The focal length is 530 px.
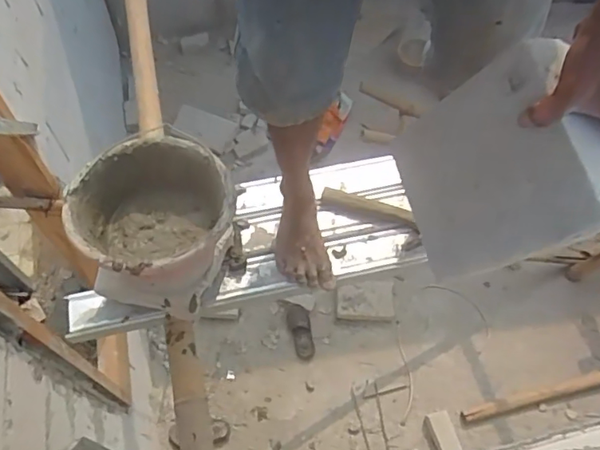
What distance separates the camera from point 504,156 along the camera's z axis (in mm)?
569

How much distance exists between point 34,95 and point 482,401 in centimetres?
239.6

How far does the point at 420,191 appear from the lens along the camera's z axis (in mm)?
675

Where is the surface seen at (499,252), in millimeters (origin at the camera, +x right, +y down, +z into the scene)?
(214, 30, 585)

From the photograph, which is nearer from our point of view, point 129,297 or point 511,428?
point 129,297

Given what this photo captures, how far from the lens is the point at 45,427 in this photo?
1.112 m

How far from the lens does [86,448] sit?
91.3 centimetres

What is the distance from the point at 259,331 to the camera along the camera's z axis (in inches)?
111.94

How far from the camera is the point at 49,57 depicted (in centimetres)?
169.5

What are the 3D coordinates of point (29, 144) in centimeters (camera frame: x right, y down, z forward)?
(-66.3, -19.8, 125.3)

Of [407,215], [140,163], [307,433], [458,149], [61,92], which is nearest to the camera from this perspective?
[458,149]

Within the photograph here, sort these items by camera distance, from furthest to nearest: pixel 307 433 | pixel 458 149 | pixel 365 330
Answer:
pixel 365 330 → pixel 307 433 → pixel 458 149

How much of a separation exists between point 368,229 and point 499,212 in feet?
1.582

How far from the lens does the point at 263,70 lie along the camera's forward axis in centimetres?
63.8

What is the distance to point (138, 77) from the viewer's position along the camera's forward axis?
4.353 ft

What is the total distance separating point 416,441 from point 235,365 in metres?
0.961

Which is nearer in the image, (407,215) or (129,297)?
(129,297)

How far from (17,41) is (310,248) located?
1.039 metres

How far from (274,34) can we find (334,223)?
1.693 ft

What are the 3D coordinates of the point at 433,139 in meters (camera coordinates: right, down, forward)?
(0.161, -0.104, 0.652)

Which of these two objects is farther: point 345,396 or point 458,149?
point 345,396

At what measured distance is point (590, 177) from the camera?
0.498 meters

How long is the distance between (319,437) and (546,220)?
89.20 inches
